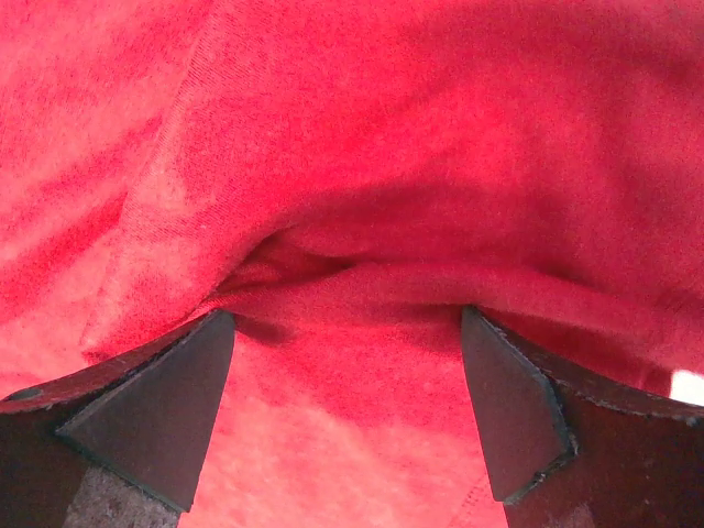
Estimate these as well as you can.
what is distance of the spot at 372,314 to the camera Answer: 13.3 cm
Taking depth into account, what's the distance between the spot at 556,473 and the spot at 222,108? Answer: 10.8 cm
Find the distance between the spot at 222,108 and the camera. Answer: 10.9 cm
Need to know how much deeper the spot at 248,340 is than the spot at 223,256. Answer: 2.5 cm
